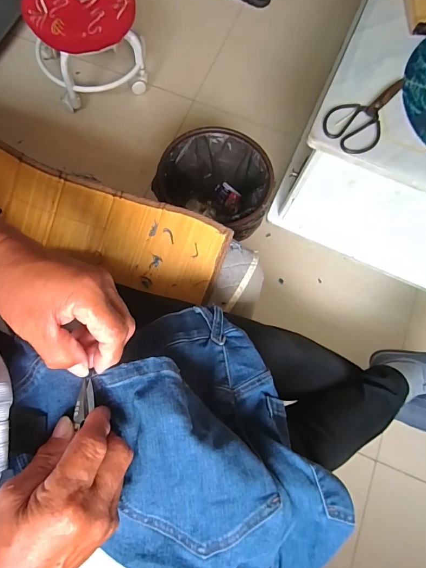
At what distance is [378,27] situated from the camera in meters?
0.746

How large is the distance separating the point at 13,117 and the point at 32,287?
3.647 feet

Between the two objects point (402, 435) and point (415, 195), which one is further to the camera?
point (402, 435)

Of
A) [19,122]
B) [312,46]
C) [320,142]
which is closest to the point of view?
[320,142]

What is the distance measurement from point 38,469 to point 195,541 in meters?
0.152

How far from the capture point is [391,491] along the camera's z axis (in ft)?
2.845

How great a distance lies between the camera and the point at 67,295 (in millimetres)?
256

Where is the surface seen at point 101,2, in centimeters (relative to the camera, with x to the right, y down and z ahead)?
(-28.9, -71.5, 90.1)

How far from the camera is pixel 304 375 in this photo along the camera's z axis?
572 millimetres

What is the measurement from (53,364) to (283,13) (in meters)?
1.500

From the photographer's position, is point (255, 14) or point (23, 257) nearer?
point (23, 257)

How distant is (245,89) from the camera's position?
1150 millimetres

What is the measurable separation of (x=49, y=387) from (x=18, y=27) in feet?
4.347

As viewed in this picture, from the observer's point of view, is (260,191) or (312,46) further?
(312,46)

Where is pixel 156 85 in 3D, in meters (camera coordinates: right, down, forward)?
(-0.184, -0.627, 1.124)

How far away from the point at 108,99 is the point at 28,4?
0.966ft

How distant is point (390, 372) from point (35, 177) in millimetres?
710

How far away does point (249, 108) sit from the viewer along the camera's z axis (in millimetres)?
1122

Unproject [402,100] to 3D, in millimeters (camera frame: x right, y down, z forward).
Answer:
(346, -337, 682)

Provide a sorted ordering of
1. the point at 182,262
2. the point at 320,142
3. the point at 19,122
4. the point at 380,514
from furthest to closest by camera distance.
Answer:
the point at 19,122 → the point at 380,514 → the point at 320,142 → the point at 182,262

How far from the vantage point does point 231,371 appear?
1.342ft

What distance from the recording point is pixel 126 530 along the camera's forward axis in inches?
11.90

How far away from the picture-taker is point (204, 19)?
1.254 m
